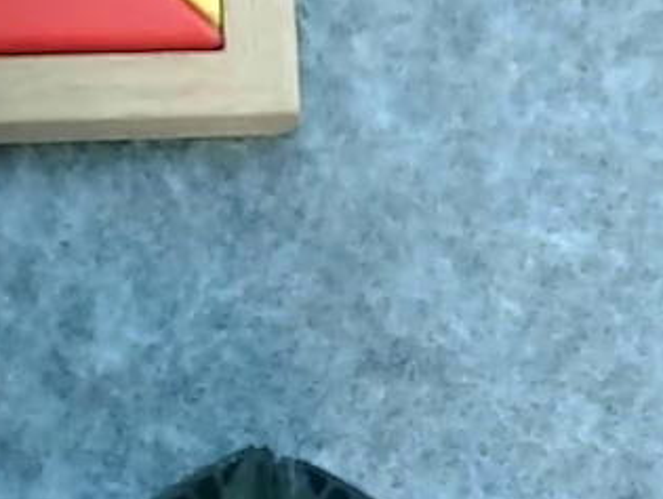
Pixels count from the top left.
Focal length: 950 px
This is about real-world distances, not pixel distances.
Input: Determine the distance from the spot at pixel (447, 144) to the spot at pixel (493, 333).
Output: Estimated: 2.9 centimeters.
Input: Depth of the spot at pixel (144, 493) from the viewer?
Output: The camera is 12.7 centimeters from the spot at pixel (144, 493).
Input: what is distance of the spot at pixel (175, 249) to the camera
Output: About 13.4 centimeters from the camera.
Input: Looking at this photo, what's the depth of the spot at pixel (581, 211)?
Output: Maybe 14.1 centimeters.
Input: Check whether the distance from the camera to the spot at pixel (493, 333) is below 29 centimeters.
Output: yep
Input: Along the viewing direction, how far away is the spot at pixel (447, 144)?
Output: 14.1 centimeters from the camera.
